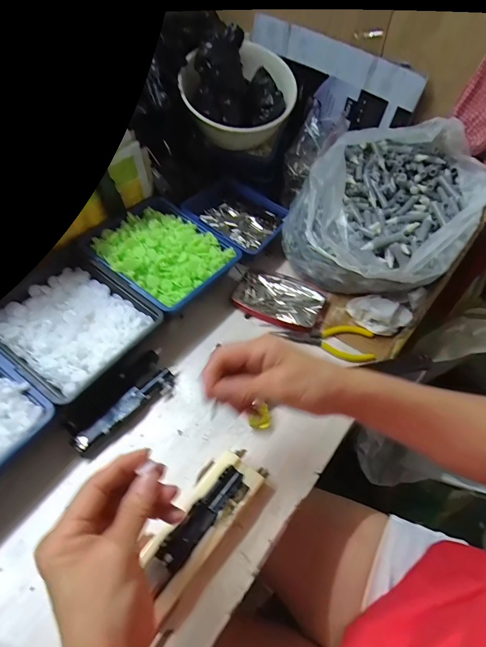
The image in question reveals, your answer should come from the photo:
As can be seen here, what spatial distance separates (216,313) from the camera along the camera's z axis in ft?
1.545

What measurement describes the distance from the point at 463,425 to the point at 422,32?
468 mm

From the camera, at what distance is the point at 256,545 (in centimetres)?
30.6

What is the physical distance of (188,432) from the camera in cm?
37.1

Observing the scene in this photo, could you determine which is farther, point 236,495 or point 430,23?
point 430,23

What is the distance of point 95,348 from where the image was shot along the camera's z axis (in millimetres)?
384

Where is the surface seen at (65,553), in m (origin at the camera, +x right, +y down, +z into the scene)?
(-0.099, 0.129, 0.194)

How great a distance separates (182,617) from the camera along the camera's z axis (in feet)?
0.899

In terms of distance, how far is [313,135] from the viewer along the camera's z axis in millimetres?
514

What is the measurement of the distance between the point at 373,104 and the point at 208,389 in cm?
51.0

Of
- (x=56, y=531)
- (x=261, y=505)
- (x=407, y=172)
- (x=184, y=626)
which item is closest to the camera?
(x=56, y=531)

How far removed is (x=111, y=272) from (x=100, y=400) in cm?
15.2

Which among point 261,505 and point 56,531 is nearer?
point 56,531

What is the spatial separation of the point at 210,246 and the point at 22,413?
28.8cm

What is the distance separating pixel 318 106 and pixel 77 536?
65.0 cm

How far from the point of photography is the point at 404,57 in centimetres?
53.6

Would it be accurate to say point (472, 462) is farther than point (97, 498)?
Yes

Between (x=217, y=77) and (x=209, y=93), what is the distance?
0.032 m

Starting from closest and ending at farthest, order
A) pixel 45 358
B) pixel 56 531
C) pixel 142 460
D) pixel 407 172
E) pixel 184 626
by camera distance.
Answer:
pixel 56 531, pixel 142 460, pixel 184 626, pixel 45 358, pixel 407 172

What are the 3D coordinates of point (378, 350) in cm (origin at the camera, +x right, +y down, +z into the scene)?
(17.3, 3.4, 44.2)

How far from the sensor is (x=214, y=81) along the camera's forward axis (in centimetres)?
46.5

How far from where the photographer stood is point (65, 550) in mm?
195

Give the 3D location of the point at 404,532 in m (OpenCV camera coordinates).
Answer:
(0.189, 0.246, 0.407)
